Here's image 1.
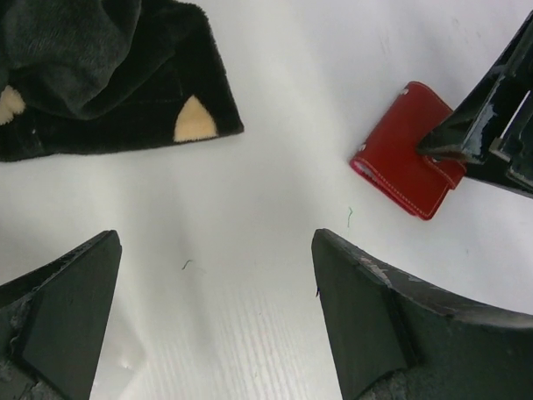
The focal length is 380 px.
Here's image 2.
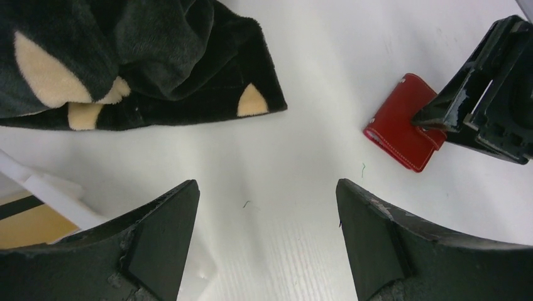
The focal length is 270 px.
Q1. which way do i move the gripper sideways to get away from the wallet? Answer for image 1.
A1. left

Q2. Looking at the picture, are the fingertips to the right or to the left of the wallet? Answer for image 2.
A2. left

